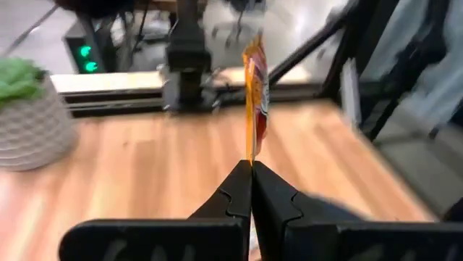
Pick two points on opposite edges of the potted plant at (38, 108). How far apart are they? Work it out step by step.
Actual span ≈ 16.2 cm
Edges: (38, 68), (38, 167)
Apparent span = 167 − 68 = 99 px
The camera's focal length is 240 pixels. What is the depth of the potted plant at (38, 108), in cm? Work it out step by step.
Depth = focal length × actual span ÷ apparent span = 240 × 16.2 ÷ 99 = 39.3 cm
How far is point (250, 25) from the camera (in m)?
3.330
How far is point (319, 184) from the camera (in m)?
0.417
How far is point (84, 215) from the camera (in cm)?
34.2
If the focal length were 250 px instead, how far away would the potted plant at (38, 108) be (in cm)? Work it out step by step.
Depth = focal length × actual span ÷ apparent span = 250 × 16.2 ÷ 99 = 40.9 cm
